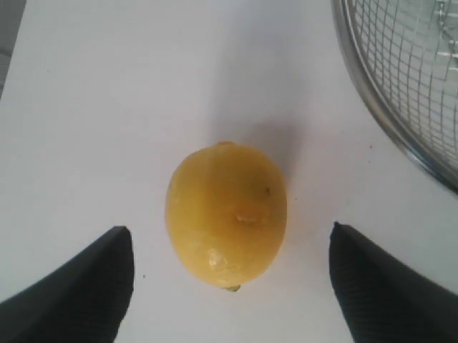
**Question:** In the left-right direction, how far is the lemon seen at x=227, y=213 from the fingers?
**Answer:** Left by 2 millimetres.

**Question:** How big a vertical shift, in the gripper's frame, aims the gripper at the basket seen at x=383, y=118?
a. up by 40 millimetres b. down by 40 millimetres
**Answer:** a

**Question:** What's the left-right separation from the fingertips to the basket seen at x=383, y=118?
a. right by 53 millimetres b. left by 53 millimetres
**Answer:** a

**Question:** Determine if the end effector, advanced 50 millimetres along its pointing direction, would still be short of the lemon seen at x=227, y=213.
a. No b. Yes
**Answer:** a

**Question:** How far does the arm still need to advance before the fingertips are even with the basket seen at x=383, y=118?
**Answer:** 20 millimetres.

